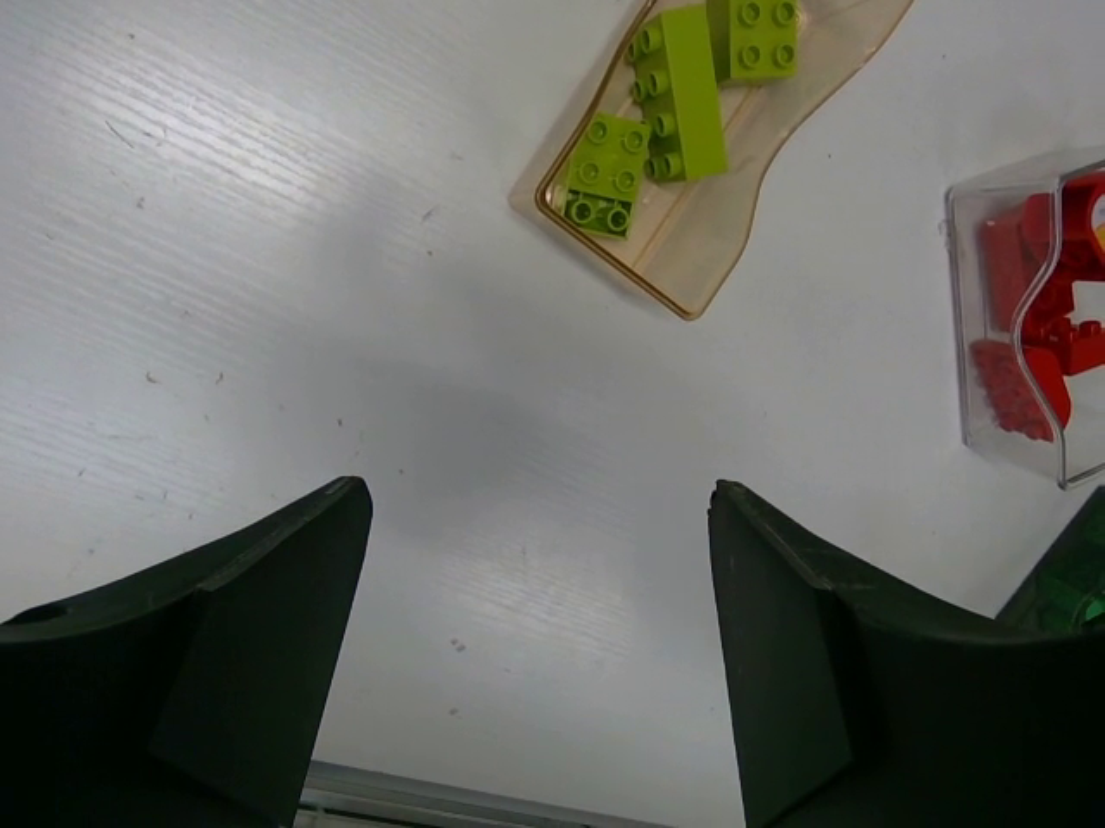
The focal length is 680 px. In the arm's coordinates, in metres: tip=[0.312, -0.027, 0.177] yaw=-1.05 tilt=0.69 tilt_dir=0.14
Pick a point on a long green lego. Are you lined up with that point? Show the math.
Long green lego: at (669, 50)
Going straight down, the gripper lands at: (431, 368)
Error right in the image ≈ 0.091 m
Error up in the image ≈ 0.128 m
Image right, in the arm's axes = (cos(yaw), sin(yaw)) = (cos(-1.05), sin(-1.05)) = (0.498, -0.867)
Image up, in the arm's axes = (-sin(yaw), cos(yaw)) = (0.867, 0.498)
Move = error right * image right + error up * image up = 0.091 * (0.498, -0.867) + 0.128 * (0.867, 0.498) = (0.156, -0.015) m
New position = tip + move = (0.312, -0.027) + (0.156, -0.015) = (0.468, -0.042) m
Distance to move = sqrt(0.156^2 + (-0.015)^2) = 0.157 m
Lined up (within 0.02 m)? 0.157 >= 0.02, so no
